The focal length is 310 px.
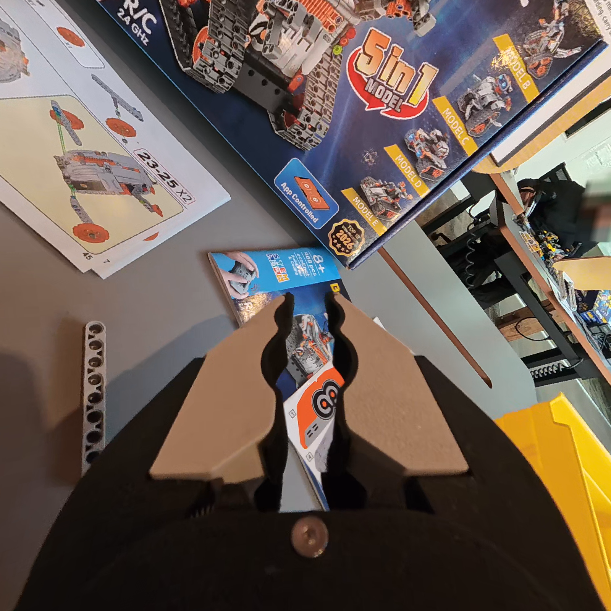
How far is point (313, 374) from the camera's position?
0.731 feet

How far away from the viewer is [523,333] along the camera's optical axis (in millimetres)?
2591

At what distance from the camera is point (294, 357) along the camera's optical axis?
0.720 ft

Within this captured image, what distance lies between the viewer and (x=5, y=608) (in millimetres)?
98

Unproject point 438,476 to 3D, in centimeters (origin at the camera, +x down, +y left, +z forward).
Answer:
(3.5, -2.8, 6.0)

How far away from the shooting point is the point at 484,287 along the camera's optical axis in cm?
208.0

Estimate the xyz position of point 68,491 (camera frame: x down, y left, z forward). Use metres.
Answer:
(0.074, 0.093, 0.120)

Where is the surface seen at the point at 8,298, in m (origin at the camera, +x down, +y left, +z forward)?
(-0.002, 0.128, 0.138)

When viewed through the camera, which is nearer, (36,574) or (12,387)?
(36,574)

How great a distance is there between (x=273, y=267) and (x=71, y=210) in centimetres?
12.4

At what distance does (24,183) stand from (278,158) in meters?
0.156

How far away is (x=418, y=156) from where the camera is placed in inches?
9.33

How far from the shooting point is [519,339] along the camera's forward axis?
9.886 ft

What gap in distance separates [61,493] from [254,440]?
10.6cm

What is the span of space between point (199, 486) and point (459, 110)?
272mm

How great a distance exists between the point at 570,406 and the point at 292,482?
0.248 metres

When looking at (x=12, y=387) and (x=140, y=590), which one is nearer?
(x=140, y=590)

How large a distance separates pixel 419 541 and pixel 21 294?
177 millimetres

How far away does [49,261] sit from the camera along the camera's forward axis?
6.09 inches

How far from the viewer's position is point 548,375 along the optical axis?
197.8 centimetres
